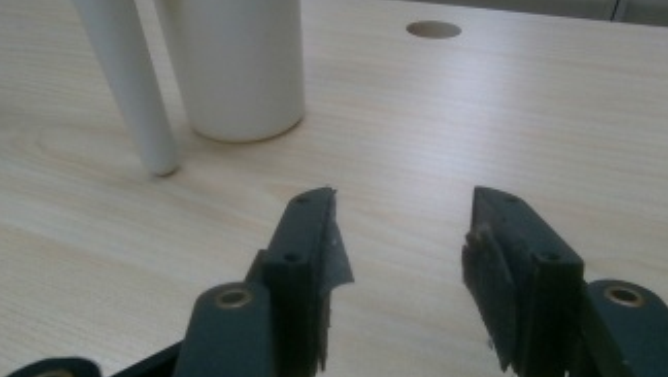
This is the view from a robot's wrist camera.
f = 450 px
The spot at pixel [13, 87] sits 0.32 m from the camera.
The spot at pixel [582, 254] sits 0.18 m from the camera.
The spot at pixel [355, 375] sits 0.14 m from the camera.
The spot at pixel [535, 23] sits 0.41 m from the camera.
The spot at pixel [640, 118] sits 0.27 m from the camera.
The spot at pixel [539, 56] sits 0.35 m from the camera.
